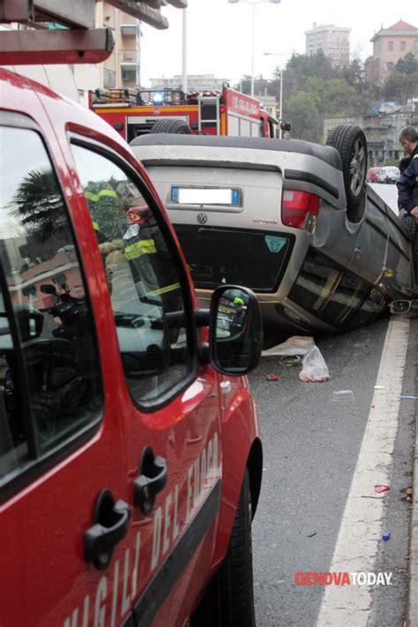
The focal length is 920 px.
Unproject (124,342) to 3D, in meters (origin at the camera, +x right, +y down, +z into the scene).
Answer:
(-0.21, 0.07, 2.26)

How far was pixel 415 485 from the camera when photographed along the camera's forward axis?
4.86 m

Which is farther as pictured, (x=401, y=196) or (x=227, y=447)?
(x=401, y=196)

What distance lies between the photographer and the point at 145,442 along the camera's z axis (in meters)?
2.15

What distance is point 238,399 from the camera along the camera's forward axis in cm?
328

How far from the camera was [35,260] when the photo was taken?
6.11 feet

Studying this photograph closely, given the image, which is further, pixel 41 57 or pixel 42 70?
pixel 42 70

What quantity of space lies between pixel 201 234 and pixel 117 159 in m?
5.29

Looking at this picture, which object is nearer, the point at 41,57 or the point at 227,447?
the point at 41,57

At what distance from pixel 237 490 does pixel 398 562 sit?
136 centimetres

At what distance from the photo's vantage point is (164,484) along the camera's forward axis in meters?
2.23

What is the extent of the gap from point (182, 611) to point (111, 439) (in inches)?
32.3

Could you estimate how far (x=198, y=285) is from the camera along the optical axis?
7.91 meters

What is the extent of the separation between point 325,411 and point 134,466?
185 inches

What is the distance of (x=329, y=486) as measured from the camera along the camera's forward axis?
5113mm

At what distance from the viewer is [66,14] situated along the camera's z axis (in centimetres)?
195

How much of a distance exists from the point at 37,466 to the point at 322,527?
123 inches

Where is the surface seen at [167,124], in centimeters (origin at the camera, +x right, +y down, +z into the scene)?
(-42, -193, 944)

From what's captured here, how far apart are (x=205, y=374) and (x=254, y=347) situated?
23 centimetres

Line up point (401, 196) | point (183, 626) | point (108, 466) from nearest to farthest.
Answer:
point (108, 466)
point (183, 626)
point (401, 196)

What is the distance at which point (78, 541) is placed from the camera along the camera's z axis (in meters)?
1.74

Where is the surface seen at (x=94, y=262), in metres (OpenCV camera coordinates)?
(-0.25, -0.11, 2.02)

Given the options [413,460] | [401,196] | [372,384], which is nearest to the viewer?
[413,460]
